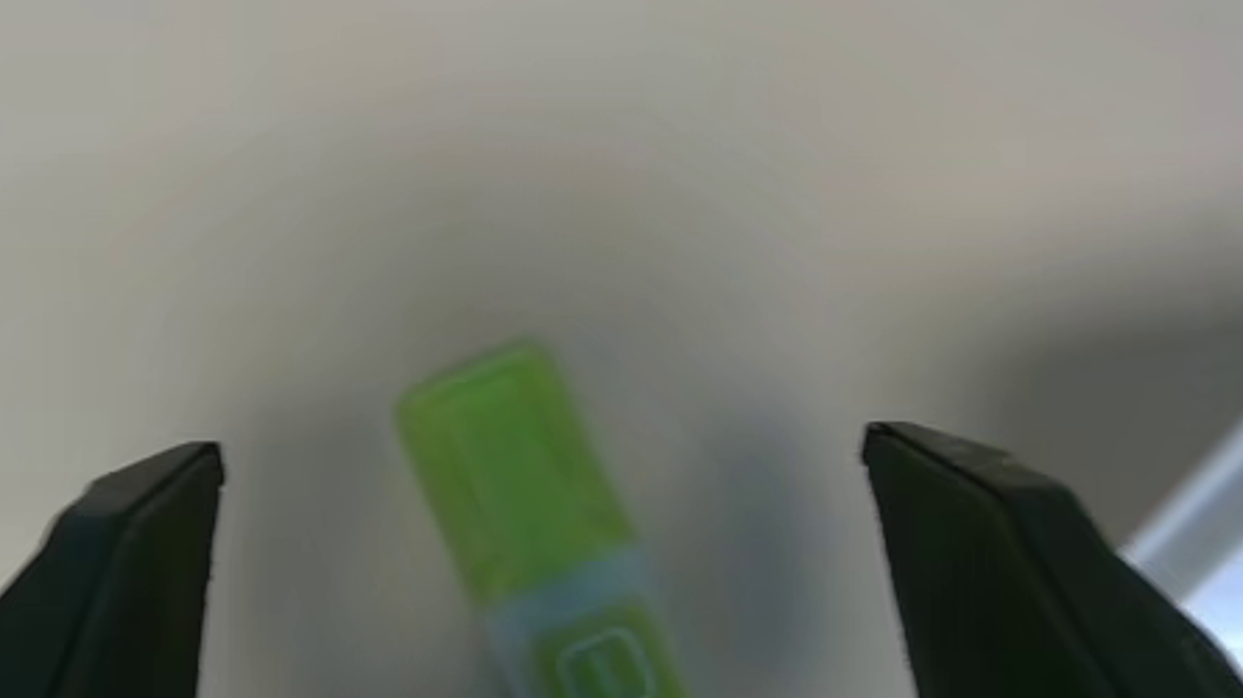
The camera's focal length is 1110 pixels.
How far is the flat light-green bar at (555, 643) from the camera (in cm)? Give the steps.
Physical size ~ 2.3 cm
Edge pixels: (502, 667), (653, 602)
Apparent size = sqrt((653 - 502)**2 + (667 - 602)**2) = 164 px
Depth = focal length * physical size / apparent size = 1110 * 2.3 / 164 = 15.6 cm
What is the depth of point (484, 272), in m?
0.17
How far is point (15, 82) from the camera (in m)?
0.18
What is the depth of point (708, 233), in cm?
17.4
